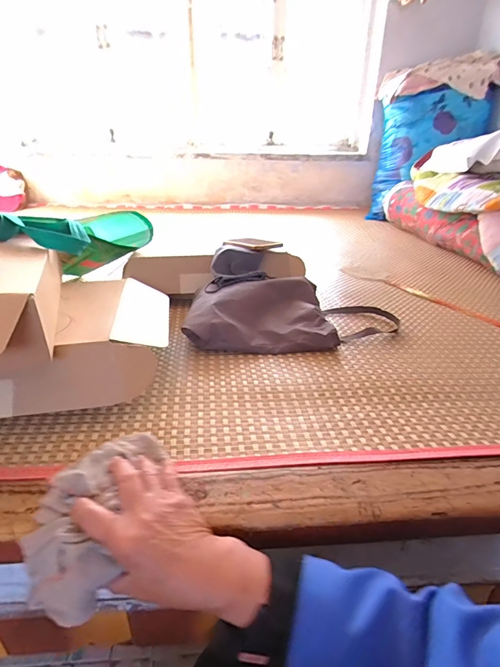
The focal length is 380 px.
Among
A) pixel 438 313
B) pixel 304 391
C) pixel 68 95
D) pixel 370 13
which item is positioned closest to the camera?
pixel 304 391

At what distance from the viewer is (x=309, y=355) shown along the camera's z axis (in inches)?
25.53

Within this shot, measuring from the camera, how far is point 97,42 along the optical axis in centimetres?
168.6

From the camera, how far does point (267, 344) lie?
2.160 feet

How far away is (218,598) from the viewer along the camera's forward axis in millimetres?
310

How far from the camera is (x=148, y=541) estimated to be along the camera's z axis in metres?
0.316

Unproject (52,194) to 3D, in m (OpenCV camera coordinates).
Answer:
(-1.027, -0.725, 1.972)

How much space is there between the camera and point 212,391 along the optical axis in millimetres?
551

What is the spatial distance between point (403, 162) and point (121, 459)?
5.724 feet

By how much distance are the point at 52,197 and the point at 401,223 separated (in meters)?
1.740

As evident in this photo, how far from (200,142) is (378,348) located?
1589 millimetres

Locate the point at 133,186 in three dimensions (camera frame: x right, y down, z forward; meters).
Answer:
(-0.628, -0.792, 2.041)

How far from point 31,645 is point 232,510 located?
0.324 metres

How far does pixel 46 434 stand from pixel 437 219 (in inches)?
51.39

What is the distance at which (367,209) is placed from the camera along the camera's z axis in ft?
6.189

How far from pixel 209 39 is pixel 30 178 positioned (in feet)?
3.575

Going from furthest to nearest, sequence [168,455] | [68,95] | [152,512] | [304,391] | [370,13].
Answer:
[68,95], [370,13], [304,391], [168,455], [152,512]

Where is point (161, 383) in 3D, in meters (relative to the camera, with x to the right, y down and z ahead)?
(-0.132, 0.075, 0.564)

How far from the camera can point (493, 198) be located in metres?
1.026

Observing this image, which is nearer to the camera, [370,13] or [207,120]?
[370,13]

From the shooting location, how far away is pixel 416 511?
0.389 metres

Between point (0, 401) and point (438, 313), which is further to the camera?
point (438, 313)

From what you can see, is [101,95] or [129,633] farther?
[101,95]
